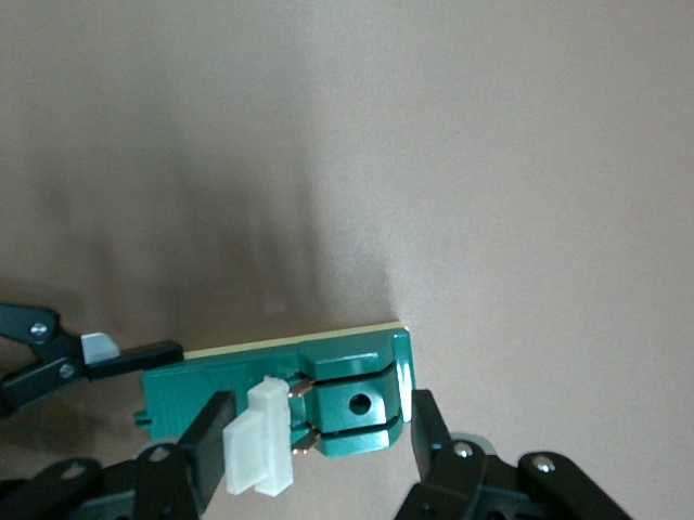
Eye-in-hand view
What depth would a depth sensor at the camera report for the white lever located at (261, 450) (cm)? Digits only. 13.7
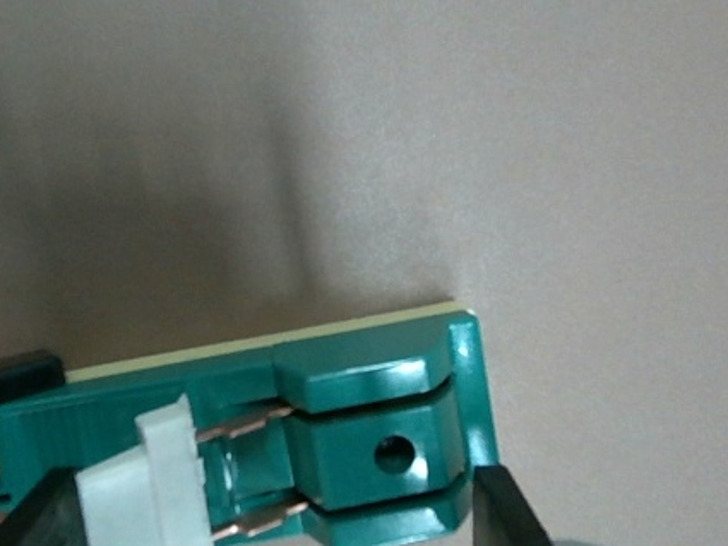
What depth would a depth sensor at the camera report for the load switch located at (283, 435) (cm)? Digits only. 15.4
